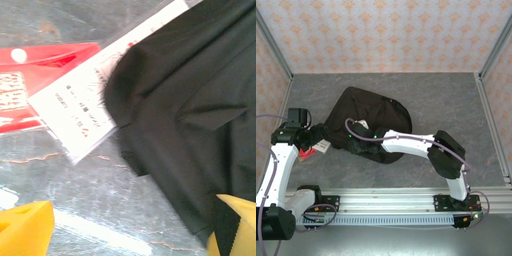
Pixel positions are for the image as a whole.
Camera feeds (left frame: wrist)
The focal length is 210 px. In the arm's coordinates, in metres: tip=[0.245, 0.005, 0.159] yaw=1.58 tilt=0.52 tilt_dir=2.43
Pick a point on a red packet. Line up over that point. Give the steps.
Red packet: pixel (4, 96)
Going straight down, the gripper lands at: (86, 151)
Error right in the picture ≈ -0.078 m
Error up in the picture ≈ 0.062 m
Picture right, in the arm's axes = (cos(yaw), sin(yaw)) = (cos(1.58), sin(1.58)) = (-0.009, 1.000)
Picture up, in the arm's axes = (-sin(yaw), cos(yaw)) = (-1.000, -0.009)
Move = error right · picture right + error up · picture up = -0.078 · (-0.009, 1.000) + 0.062 · (-1.000, -0.009) = (-0.061, -0.079) m
Goal = tip + move = (0.245, 0.005) + (-0.061, -0.079) = (0.184, -0.074) m
Distance to move = √((-0.061)² + (-0.079)²) = 0.100 m
Lined up to begin with (within 0.02 m)? 0.100 ≥ 0.02, so no
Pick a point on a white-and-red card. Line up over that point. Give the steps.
White-and-red card: pixel (81, 104)
Going straight down, the gripper lands at: (86, 151)
Error right in the picture ≈ -0.004 m
Error up in the picture ≈ 0.053 m
Picture right, in the arm's axes = (cos(yaw), sin(yaw)) = (cos(1.58), sin(1.58)) = (-0.009, 1.000)
Picture up, in the arm's axes = (-sin(yaw), cos(yaw)) = (-1.000, -0.009)
Move = error right · picture right + error up · picture up = -0.004 · (-0.009, 1.000) + 0.053 · (-1.000, -0.009) = (-0.053, -0.004) m
Goal = tip + move = (0.245, 0.005) + (-0.053, -0.004) = (0.192, 0.001) m
Distance to move = √((-0.053)² + (-0.004)²) = 0.053 m
Lined up to begin with (within 0.02 m)? 0.053 ≥ 0.02, so no
